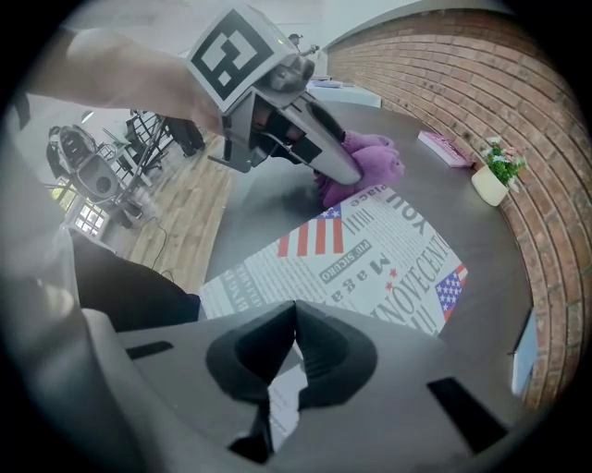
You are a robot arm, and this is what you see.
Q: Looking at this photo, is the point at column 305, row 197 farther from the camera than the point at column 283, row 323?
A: yes
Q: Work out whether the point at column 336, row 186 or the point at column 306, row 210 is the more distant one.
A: the point at column 306, row 210
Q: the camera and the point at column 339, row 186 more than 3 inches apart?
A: yes
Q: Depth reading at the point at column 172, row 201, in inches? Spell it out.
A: fifty-one inches
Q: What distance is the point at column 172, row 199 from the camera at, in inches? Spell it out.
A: fifty-two inches
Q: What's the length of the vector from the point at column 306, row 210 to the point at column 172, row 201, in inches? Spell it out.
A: seventy-three inches
